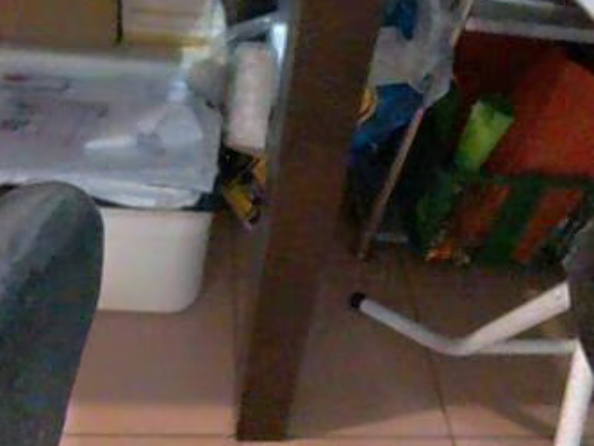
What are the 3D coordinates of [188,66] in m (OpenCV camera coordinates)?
(-0.150, -0.214, 0.974)

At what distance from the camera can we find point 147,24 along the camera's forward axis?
3.238 feet

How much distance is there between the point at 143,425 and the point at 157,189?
28.6 cm

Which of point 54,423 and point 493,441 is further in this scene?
point 493,441

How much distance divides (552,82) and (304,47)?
473 millimetres

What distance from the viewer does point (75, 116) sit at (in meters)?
0.886

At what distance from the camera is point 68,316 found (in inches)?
3.40

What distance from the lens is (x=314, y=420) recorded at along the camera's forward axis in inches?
35.95

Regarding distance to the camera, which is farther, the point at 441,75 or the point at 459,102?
the point at 459,102

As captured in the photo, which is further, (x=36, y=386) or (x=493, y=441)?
(x=493, y=441)

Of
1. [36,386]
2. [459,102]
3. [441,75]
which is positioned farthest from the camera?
[459,102]

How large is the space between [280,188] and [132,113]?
35.4 centimetres

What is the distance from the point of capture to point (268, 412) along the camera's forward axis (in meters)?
0.855

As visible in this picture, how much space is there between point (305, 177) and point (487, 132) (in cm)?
40.2

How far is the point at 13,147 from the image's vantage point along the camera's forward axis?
835 mm

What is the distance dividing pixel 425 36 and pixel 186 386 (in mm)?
523

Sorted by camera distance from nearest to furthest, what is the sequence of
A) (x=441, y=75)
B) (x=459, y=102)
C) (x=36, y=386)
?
(x=36, y=386)
(x=441, y=75)
(x=459, y=102)

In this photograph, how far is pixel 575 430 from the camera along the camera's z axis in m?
0.714

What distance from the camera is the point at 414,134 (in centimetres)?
102.3

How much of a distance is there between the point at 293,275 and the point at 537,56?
1.545 ft

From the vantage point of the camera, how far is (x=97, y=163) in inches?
33.05

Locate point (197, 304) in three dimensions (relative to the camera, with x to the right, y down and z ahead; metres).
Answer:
(-0.141, 0.114, 1.012)

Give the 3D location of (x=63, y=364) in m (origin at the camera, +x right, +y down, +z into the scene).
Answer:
(-0.028, 0.017, 0.086)
